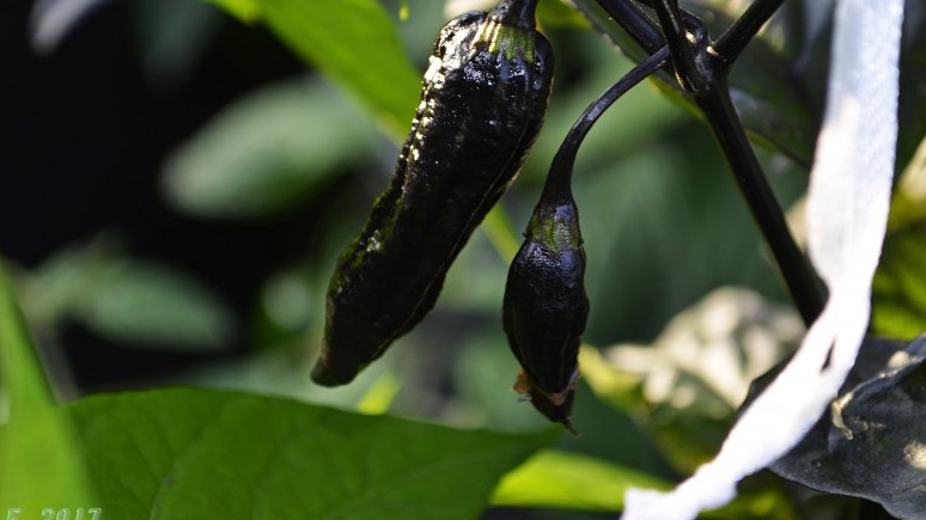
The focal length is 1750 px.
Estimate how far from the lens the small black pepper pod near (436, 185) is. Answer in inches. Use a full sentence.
The distance from the camera to the small black pepper pod near (436, 185) is 6.8 in.
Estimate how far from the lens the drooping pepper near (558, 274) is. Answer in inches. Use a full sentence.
The distance from the camera to the drooping pepper near (558, 274) is 6.9 in.
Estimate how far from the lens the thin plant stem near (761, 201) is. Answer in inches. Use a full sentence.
The distance from the camera to the thin plant stem near (761, 201) is 7.6 in.
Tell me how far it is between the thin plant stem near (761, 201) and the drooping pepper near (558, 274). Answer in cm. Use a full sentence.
The vector from the thin plant stem near (761, 201) to the drooping pepper near (558, 274) has a length of 3.0 cm.
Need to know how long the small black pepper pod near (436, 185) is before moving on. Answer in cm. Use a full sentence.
At its longest, the small black pepper pod near (436, 185) measures roughly 4.0 cm.
